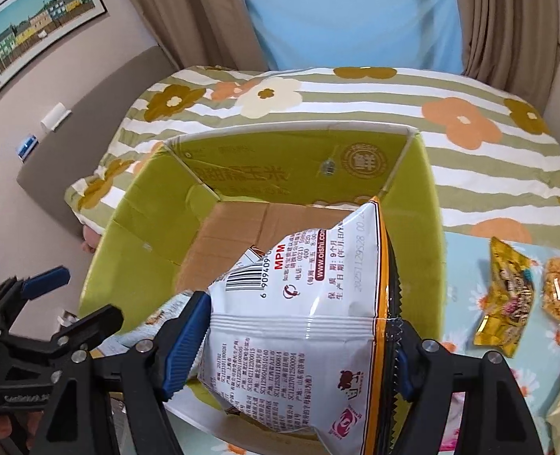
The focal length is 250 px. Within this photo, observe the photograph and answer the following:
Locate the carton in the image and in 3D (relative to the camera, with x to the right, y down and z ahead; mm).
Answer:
[425, 219], at (101, -6, 151)

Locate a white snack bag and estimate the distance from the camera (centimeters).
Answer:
(305, 279), 9.1 centimeters

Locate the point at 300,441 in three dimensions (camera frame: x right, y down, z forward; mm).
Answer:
(12, 136, 112)

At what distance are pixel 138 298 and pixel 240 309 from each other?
9.20 inches

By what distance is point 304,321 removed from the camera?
8.2cm

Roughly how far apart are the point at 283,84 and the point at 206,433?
1074mm

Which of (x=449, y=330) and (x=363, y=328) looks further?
(x=449, y=330)

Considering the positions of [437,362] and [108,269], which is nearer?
[437,362]

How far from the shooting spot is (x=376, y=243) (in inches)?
3.73

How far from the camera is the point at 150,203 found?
11.39 inches

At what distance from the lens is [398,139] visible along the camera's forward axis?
191 mm

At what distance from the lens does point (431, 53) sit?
86.7cm

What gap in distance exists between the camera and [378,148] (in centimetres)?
20.9

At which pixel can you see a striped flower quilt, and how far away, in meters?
(365, 98), 0.738 meters

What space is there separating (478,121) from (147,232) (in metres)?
0.946

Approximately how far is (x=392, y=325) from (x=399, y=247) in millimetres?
133

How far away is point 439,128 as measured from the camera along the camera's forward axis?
0.591m

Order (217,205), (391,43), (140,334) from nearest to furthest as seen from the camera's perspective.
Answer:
1. (140,334)
2. (217,205)
3. (391,43)

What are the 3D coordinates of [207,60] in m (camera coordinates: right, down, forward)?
(-0.443, -1.020, 1.209)

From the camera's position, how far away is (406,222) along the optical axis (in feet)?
0.613
